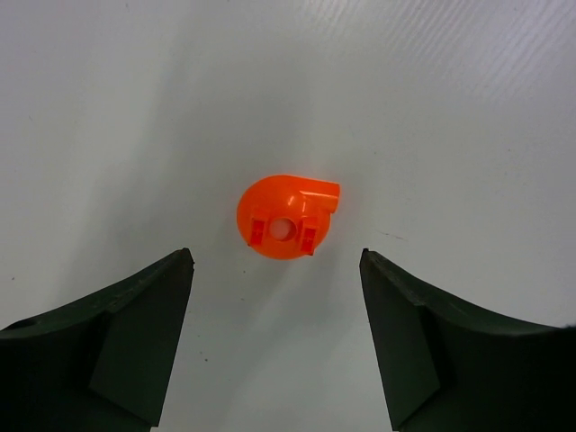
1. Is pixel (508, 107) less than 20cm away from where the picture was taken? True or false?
true
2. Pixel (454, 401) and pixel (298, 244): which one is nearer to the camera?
pixel (454, 401)
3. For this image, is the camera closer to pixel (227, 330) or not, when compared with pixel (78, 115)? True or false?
false
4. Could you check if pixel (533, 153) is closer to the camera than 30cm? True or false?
true
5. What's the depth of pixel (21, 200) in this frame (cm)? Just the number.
17.5
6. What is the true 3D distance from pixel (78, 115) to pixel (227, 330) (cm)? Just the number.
13.9
